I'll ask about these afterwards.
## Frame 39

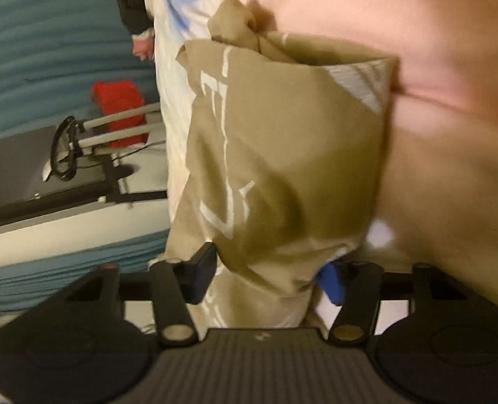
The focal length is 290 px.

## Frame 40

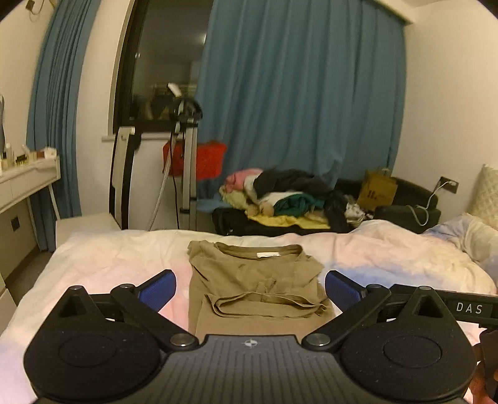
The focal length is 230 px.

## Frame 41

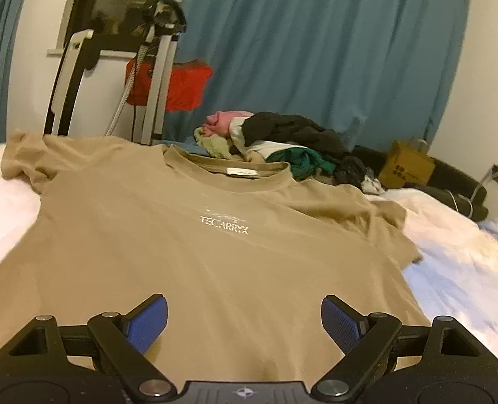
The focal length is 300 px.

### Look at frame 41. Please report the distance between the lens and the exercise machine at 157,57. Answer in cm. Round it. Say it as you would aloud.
eighty-eight centimetres

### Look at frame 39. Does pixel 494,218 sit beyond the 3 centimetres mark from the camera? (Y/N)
Y

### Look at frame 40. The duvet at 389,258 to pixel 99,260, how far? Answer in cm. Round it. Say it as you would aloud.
eighty centimetres

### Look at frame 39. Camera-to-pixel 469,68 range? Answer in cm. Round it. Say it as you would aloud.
six centimetres

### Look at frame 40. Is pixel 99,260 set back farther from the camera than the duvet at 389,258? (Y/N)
N

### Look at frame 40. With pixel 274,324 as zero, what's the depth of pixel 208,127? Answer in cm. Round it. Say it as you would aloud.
one hundred nine centimetres

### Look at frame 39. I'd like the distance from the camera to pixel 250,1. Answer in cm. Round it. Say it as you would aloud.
sixteen centimetres

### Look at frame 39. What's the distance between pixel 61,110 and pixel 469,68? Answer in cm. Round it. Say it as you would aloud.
one hundred sixty-five centimetres

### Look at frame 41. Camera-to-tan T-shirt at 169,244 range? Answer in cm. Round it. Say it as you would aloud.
thirty-one centimetres

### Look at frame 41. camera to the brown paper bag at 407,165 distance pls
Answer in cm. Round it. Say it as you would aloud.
one hundred fifty-three centimetres

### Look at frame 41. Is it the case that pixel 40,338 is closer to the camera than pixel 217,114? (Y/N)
Y

